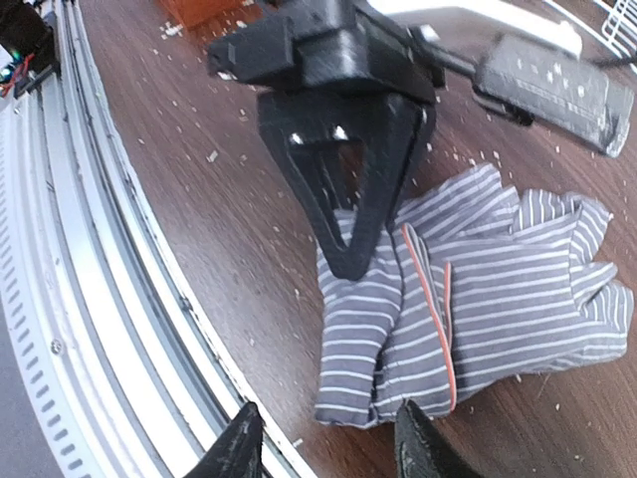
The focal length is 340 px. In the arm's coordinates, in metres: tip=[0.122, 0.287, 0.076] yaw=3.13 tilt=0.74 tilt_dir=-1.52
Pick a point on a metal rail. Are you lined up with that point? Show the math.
Metal rail: pixel (101, 300)
Going straight down, the gripper lands at: (334, 399)
Offset right in the picture: about -0.148 m
Offset up in the picture: about 0.045 m
Picture right, in the arm's axes = (cos(yaw), sin(yaw)) = (cos(3.13), sin(3.13)) = (-1.000, 0.012)
Picture up, in the arm's axes = (-sin(yaw), cos(yaw)) = (-0.012, -1.000)
Move = offset right * picture right + offset up * picture up = -0.148 * (-1.000, 0.012) + 0.045 * (-0.012, -1.000) = (0.147, -0.047) m
Target = tip + move = (0.122, 0.287) + (0.147, -0.047) = (0.269, 0.240) m
Length of the move = sqrt(0.147^2 + (-0.047)^2) = 0.154 m
Lined up (within 0.02 m)? 0.154 >= 0.02, so no
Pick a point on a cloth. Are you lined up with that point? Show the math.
Cloth: pixel (498, 289)
Going straight down, the gripper lands at: (334, 399)
Offset right in the picture: about 0.080 m
Offset up in the picture: about 0.044 m
Picture right, in the arm's axes = (cos(yaw), sin(yaw)) = (cos(3.13), sin(3.13)) = (-1.000, 0.012)
Picture up, in the arm's axes = (-sin(yaw), cos(yaw)) = (-0.012, -1.000)
Move = offset right * picture right + offset up * picture up = 0.080 * (-1.000, 0.012) + 0.044 * (-0.012, -1.000) = (-0.081, -0.043) m
Target = tip + move = (0.122, 0.287) + (-0.081, -0.043) = (0.041, 0.244) m
Length of the move = sqrt((-0.081)^2 + (-0.043)^2) = 0.092 m
Lined up (within 0.02 m)? 0.092 >= 0.02, so no
